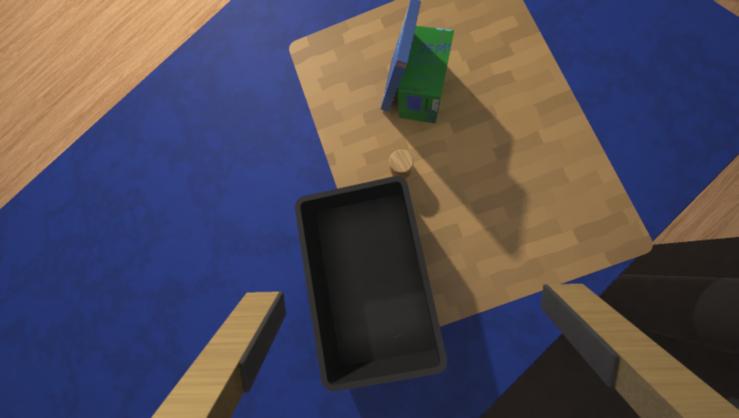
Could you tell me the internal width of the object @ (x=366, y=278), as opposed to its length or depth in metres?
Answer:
Approx. 0.112m.
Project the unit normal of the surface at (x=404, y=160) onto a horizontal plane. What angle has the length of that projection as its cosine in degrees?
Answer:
Approx. 90 degrees.
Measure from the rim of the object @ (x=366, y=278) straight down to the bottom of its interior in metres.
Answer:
Approx. 0.065m.
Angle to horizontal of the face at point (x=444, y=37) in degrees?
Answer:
Approx. 0 degrees.
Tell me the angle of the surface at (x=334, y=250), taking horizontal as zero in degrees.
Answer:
Approx. 0 degrees.
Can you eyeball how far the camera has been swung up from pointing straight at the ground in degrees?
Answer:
Approx. 12 degrees.
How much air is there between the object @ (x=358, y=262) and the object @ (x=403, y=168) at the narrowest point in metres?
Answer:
Approx. 0.015m.
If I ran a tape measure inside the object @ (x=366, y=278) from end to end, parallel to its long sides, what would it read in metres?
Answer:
Approx. 0.187m.
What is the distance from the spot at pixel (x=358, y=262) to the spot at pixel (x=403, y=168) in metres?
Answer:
Approx. 0.126m.
